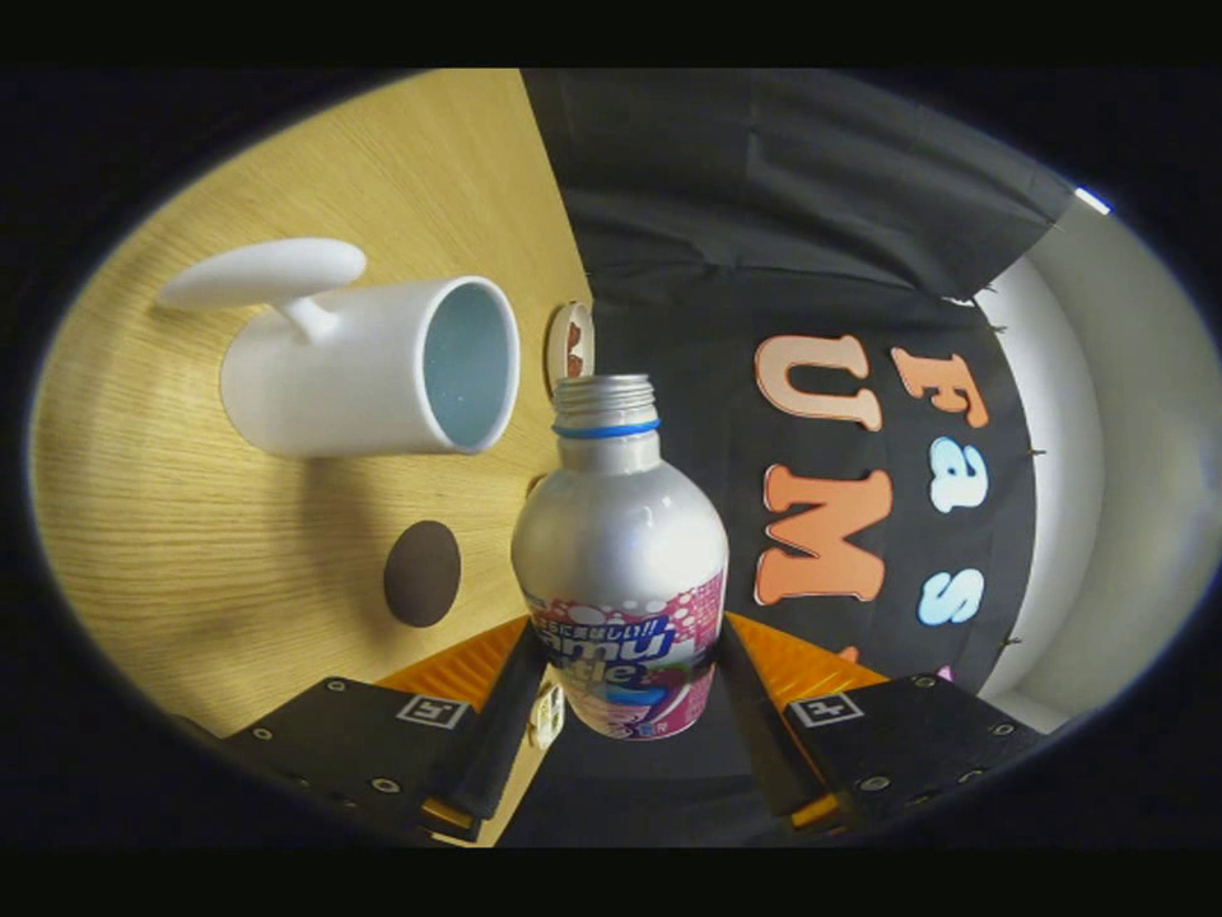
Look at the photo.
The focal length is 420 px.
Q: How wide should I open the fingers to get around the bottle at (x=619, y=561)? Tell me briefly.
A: That'd be about 6.1 cm.
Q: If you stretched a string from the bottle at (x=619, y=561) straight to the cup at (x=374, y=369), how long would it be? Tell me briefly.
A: About 9.1 cm, straight-line.
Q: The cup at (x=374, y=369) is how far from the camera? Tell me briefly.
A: 10.0 cm from the camera.
